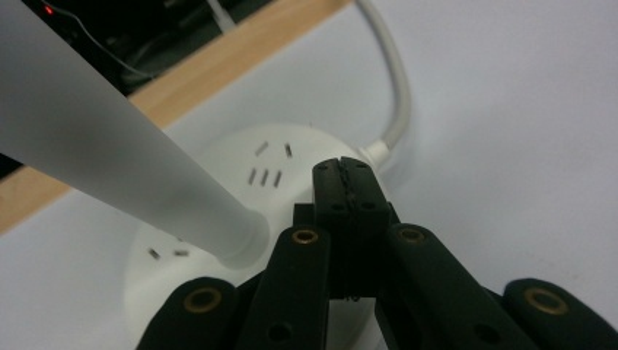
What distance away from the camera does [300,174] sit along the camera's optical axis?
0.436 feet

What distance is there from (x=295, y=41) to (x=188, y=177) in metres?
0.17

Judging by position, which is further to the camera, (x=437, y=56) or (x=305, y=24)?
(x=305, y=24)

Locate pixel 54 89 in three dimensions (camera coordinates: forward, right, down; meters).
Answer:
(0.055, -0.044, -0.015)

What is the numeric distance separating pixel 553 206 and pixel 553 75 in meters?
0.07

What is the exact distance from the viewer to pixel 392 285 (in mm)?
68

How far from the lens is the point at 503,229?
4.97 inches

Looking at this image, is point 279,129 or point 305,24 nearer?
point 279,129

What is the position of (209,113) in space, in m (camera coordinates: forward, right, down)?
(0.217, -0.069, -0.043)

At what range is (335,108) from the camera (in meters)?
0.18

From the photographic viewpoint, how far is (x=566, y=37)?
15.9 cm

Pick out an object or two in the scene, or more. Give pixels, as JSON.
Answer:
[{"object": "white cable", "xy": [397, 94]}]

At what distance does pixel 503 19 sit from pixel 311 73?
114mm

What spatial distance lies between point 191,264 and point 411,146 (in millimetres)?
114

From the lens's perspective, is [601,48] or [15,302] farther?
[15,302]

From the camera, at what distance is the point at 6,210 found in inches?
10.63

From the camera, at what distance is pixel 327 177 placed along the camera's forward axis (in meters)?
0.10

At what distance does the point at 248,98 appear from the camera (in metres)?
0.21
